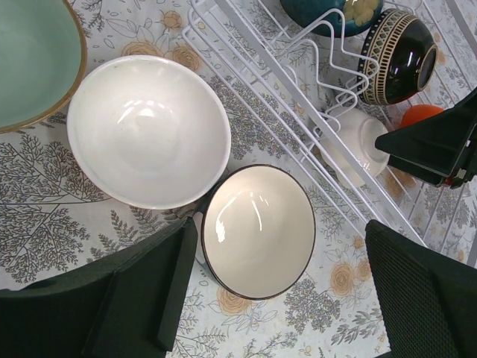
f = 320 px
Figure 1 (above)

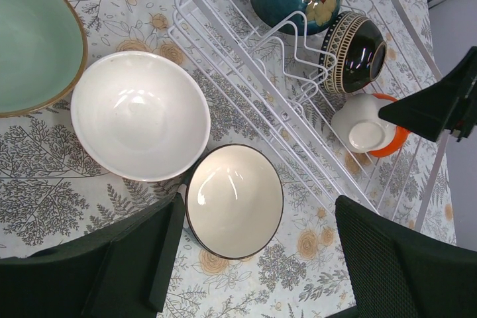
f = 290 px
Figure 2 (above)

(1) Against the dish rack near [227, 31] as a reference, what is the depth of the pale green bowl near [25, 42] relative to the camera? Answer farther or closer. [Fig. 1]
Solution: closer
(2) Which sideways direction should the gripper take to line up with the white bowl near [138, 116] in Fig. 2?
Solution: left
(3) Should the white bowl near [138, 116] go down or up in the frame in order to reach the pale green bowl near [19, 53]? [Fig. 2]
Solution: up
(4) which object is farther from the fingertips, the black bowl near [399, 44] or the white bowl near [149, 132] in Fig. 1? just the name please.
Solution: the black bowl
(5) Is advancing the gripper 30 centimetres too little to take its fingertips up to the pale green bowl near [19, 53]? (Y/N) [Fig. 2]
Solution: N
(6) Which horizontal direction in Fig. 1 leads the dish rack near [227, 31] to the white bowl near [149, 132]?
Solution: left
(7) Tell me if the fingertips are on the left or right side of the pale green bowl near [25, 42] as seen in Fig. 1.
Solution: right
